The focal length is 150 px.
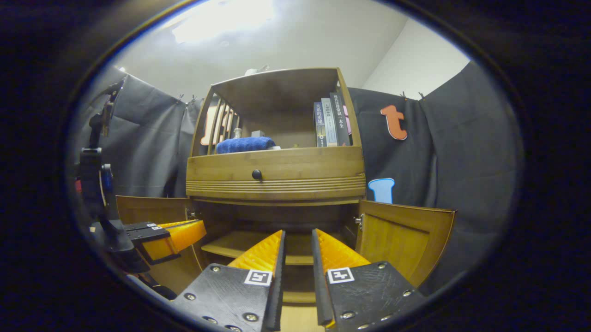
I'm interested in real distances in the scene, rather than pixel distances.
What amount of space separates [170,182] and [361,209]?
0.888m

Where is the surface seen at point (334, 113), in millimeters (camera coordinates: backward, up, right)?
(-484, 234, 142)

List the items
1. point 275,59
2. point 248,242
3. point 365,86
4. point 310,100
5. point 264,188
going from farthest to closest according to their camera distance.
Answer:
point 365,86 > point 275,59 > point 310,100 > point 248,242 > point 264,188

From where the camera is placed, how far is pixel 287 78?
20.00 inches

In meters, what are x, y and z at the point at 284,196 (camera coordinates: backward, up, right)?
(-0.346, -0.072, -0.027)

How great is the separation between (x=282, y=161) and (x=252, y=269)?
309 millimetres

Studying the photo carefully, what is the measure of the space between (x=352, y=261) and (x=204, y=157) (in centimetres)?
45.7

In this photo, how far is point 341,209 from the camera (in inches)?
24.25

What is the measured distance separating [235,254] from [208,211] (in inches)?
8.06

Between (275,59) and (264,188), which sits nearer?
(264,188)

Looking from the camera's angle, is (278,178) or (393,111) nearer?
(278,178)

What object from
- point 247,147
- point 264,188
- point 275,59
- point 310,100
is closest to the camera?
point 264,188

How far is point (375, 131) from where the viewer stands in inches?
29.00

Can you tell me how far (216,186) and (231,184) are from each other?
0.050 metres

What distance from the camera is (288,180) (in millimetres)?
353

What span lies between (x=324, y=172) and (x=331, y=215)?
1.202ft

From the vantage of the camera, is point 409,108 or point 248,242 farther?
point 409,108

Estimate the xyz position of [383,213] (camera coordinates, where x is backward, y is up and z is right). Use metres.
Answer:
(-0.234, -0.095, 0.168)

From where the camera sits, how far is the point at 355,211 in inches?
15.19

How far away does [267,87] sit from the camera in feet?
1.844

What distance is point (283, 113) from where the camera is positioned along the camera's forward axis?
29.96 inches

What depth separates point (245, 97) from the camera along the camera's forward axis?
2.067 feet

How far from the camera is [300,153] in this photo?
367 mm
